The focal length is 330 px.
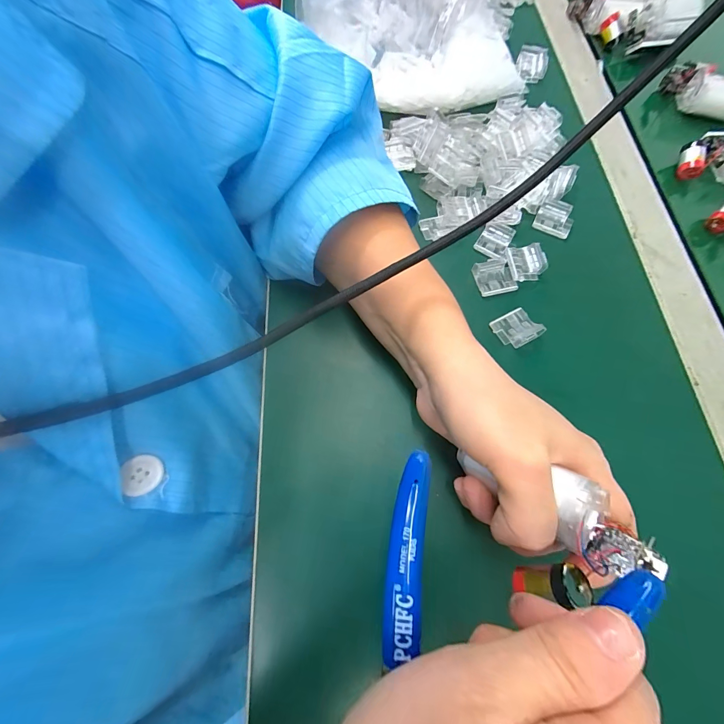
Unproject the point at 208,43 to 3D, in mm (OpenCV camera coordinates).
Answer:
(-71, -148, 153)

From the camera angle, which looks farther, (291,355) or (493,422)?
(291,355)

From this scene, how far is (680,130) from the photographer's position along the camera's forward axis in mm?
336

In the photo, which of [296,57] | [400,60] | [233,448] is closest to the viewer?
[296,57]

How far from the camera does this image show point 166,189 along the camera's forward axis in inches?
6.24

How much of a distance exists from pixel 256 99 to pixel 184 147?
1.89 inches

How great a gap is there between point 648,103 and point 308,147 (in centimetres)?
39.4

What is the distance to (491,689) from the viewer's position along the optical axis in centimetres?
8.9

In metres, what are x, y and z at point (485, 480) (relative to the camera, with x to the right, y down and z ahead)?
(0.062, 0.059, 0.164)

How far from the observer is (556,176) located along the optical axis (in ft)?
0.899

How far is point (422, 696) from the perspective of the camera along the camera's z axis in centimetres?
9.0

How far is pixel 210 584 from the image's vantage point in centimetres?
19.4

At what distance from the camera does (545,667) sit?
0.307 feet

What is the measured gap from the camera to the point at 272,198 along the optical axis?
8.03 inches

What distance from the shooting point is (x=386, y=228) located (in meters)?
0.191

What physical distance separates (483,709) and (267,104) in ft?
0.840

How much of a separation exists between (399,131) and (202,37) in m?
0.176

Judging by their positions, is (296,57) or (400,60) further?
(400,60)

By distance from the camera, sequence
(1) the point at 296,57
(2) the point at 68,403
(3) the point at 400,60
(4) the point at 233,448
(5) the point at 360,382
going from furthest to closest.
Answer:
(3) the point at 400,60
(5) the point at 360,382
(4) the point at 233,448
(1) the point at 296,57
(2) the point at 68,403

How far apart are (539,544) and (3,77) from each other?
0.755 ft

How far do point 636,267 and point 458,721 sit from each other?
1.034 ft

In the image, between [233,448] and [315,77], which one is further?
[233,448]

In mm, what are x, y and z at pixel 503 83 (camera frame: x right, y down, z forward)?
(135, -265, 313)
